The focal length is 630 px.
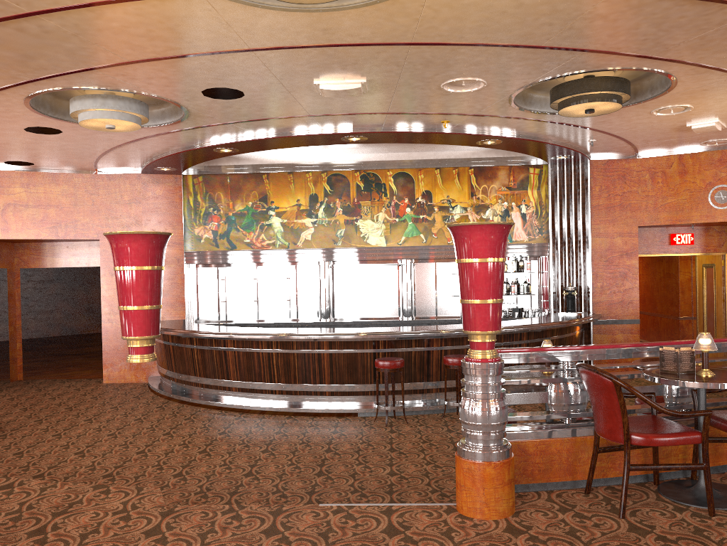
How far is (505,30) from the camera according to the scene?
4.86 m

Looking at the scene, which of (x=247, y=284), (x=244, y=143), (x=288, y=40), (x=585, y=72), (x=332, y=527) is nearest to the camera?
(x=332, y=527)

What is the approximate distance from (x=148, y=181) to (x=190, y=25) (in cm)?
653

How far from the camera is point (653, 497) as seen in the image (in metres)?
3.73

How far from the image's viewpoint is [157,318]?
3690mm

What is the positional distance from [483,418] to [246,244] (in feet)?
26.3

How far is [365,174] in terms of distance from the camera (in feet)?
35.4

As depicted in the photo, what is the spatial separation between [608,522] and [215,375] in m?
6.18

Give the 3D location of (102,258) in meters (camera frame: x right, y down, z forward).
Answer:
(-4.44, -0.40, 10.72)

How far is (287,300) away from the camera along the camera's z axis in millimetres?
10862

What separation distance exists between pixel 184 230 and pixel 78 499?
751 centimetres

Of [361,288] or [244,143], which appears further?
[361,288]

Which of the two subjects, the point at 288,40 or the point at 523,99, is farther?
the point at 523,99

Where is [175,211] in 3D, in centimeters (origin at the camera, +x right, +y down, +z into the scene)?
(-324, -121, 1085)

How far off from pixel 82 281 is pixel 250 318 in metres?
12.8

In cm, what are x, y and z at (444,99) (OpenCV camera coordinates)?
(86, -195, 675)

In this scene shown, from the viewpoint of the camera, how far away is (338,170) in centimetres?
1075

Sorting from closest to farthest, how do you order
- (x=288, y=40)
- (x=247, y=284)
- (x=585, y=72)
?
(x=288, y=40)
(x=585, y=72)
(x=247, y=284)

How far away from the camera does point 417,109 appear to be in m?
7.10

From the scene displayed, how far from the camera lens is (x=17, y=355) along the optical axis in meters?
11.3

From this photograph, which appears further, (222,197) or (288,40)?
(222,197)

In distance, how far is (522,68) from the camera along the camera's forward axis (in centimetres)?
576

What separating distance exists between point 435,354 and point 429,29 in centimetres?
428
